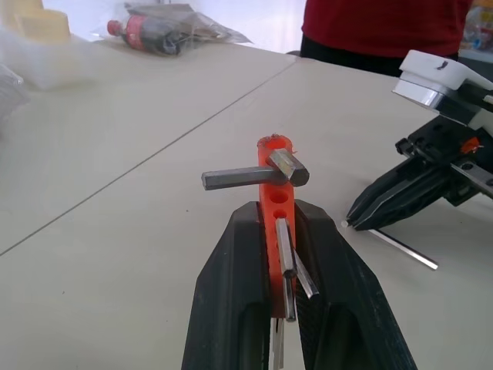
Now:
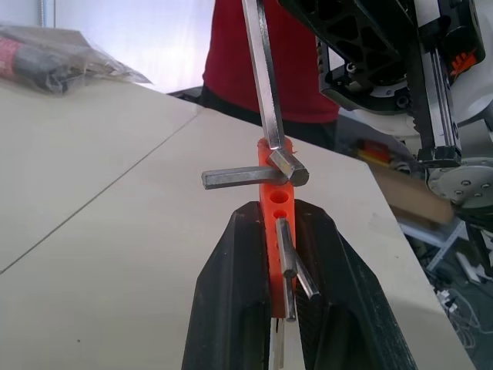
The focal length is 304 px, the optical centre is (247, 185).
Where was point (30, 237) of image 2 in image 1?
[153, 147]
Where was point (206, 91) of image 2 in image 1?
[305, 41]
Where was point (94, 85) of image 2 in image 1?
[201, 48]
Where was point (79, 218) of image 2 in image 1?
[188, 137]
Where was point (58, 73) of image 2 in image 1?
[172, 36]
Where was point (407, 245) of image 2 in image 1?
out of view
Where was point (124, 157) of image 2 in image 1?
[224, 97]
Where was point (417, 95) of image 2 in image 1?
moved
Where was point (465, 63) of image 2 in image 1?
moved
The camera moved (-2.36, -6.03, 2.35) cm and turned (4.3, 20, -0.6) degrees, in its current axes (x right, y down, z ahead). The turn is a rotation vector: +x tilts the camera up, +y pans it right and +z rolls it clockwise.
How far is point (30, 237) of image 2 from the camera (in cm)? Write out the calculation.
In image 1: (153, 147)
Lens distortion: too large to triangulate
Depth by eye ≈ 23.6 cm
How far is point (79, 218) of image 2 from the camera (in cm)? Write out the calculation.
In image 1: (188, 137)
Lens distortion: small
Without the rotation = (188, 137) rotated by (-4.3, -20, 0.6) degrees = (66, 154)
Shift in y = 154 − 218 = -64 px
Pixels from centre = 154 − 185 = -31 px
Depth = (focal length × move down − pixels from centre × move ahead) / shift = (304 × (-6.03) − (-31) × 2.35) / (-64) = (-1833.12 − (-72.85)) / (-64) = -1760.27 / (-64) = 27.5 cm
